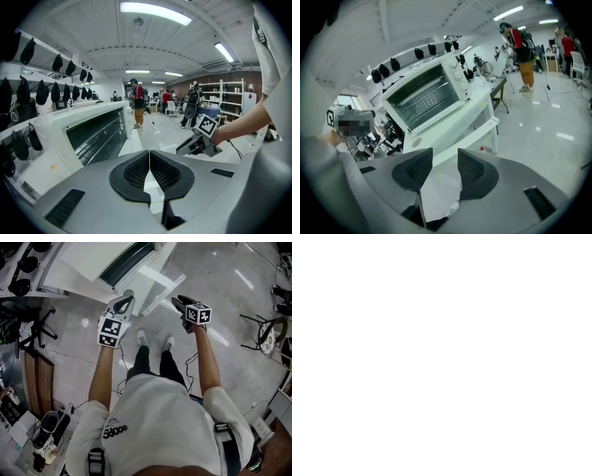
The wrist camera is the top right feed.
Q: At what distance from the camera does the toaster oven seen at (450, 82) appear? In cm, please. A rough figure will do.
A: About 33 centimeters.
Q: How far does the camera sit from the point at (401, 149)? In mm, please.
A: Somewhere near 1285 millimeters.
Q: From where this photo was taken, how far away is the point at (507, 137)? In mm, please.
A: About 712 millimeters from the camera.
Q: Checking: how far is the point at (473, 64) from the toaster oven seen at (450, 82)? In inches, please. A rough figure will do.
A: Somewhere around 230 inches.
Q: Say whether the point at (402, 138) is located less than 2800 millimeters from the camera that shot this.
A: Yes
